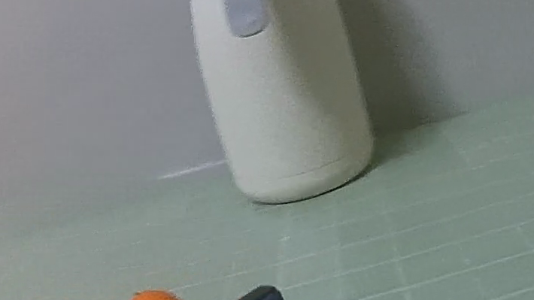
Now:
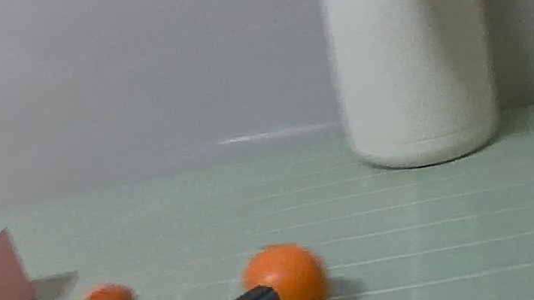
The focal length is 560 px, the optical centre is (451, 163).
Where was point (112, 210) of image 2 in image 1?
[25, 262]
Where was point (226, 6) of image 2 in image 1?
[116, 54]
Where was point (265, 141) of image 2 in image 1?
[163, 184]
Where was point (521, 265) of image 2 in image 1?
[374, 296]
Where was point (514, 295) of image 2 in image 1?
out of view
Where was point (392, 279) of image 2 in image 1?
out of view
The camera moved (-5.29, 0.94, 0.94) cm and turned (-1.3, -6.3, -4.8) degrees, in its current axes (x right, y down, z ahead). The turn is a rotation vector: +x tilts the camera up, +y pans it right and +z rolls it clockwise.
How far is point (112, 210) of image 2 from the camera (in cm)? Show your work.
Same point in image 1: (25, 262)
Lens distortion: too large to triangulate
Estimated depth ≈ 46.9 cm
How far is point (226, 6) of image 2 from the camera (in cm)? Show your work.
Same point in image 1: (116, 54)
Lens distortion: too large to triangulate
Estimated depth ≈ 52.6 cm
